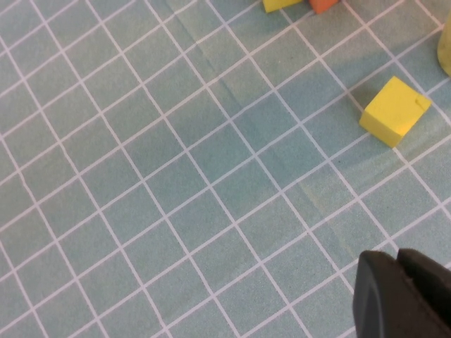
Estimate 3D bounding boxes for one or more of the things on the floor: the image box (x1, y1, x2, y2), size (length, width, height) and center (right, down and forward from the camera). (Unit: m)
yellow cube: [359, 77, 431, 148], [0.038, 0.034, 0.036], [0.129, -0.041, 0.335] m

